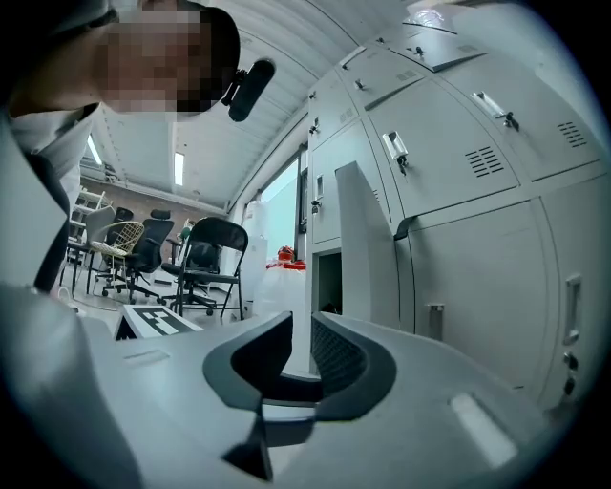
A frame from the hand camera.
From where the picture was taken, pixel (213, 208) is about 4.1 metres away.
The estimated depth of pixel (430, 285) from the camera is 0.2 metres.
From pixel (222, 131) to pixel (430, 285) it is 3.2 metres.
